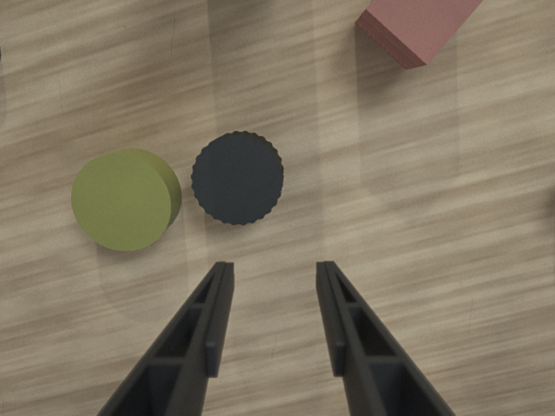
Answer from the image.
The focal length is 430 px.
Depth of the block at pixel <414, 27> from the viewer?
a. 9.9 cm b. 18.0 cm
b
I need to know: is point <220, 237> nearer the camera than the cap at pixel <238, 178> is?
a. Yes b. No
b
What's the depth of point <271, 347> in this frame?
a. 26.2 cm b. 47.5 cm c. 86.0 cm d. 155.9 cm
a
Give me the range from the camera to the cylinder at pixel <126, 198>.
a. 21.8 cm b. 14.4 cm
a
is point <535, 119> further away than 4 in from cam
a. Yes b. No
a
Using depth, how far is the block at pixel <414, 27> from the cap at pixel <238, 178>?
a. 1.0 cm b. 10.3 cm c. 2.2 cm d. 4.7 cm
b
